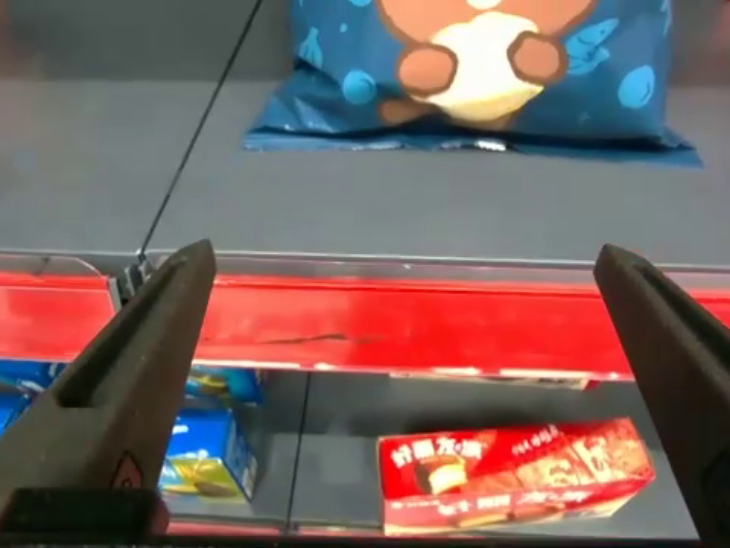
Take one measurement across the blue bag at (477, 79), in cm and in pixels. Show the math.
True span ≈ 16.0 cm
Opposite edges: (289, 79), (665, 79)
Apparent span = 665 - 289 = 376 px
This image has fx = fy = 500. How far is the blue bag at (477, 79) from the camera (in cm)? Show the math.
Depth = focal length * true span / apparent span = 500 * 16.0 / 376 = 21.3 cm
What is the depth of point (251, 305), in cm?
19.6
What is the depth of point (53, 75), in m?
0.28
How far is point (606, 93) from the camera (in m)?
0.20
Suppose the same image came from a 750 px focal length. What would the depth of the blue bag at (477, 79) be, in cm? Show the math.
Depth = focal length * true span / apparent span = 750 * 16.0 / 376 = 31.9 cm
